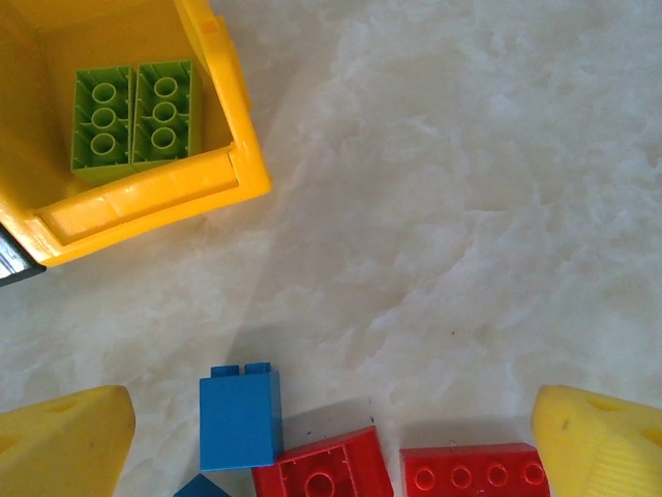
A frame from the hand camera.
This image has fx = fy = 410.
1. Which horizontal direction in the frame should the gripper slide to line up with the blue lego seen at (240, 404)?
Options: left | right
left
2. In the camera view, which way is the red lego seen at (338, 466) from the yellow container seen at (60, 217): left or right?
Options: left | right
right
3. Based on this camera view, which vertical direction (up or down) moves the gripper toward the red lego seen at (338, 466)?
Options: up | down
down
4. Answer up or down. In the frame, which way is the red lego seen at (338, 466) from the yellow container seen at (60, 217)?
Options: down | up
down
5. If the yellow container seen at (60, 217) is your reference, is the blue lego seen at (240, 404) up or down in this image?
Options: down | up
down
